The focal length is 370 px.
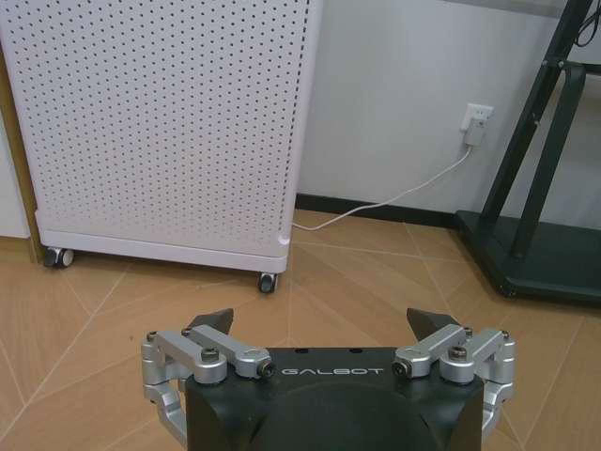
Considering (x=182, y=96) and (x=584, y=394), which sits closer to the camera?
(x=182, y=96)

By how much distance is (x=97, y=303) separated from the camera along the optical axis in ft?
2.56

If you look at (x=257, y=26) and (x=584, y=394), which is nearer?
(x=257, y=26)

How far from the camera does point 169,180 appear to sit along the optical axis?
0.76 m

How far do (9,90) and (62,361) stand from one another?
514 mm

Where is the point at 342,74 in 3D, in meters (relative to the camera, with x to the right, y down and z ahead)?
(0.120, -0.477, 1.126)

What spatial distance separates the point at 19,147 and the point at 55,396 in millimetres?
492

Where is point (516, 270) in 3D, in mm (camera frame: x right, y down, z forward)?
(570, 104, 986)

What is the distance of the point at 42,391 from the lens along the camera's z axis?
59.0cm

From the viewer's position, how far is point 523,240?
1.02 metres

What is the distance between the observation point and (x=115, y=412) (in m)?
0.58

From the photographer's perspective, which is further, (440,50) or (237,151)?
(440,50)

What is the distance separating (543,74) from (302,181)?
0.76 m

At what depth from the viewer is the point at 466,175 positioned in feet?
4.19

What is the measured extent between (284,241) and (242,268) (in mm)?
115

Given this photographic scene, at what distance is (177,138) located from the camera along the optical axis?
718mm

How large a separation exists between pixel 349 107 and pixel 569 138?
0.73m

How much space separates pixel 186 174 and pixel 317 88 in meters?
0.57

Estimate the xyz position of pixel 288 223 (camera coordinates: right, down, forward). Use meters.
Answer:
(-0.031, -0.018, 0.815)

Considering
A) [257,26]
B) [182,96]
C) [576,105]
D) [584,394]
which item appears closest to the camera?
[257,26]

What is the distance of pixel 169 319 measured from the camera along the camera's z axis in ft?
2.52

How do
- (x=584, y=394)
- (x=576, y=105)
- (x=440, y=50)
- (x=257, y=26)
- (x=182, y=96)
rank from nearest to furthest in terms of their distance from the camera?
(x=257, y=26)
(x=182, y=96)
(x=584, y=394)
(x=576, y=105)
(x=440, y=50)

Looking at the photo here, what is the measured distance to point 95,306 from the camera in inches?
30.32
